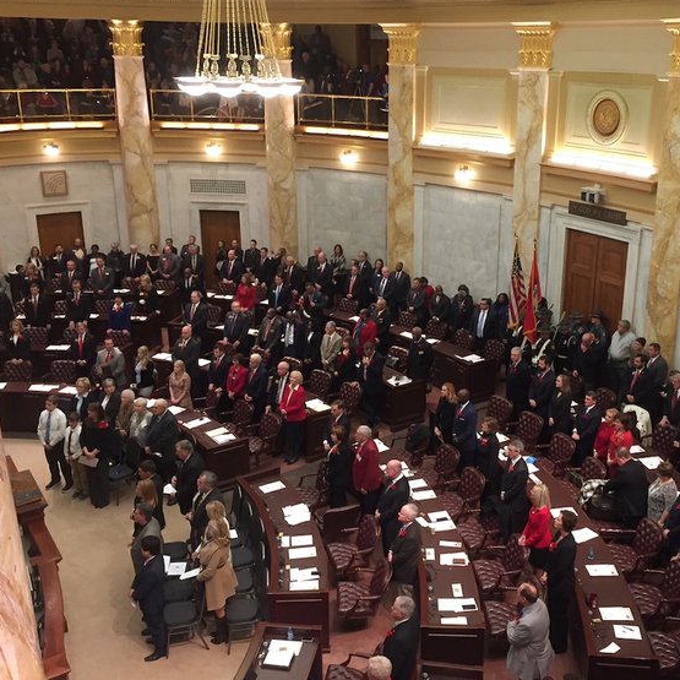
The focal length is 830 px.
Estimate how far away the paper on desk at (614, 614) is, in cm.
750.4
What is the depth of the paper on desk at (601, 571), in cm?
810.2
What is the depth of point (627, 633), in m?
7.262
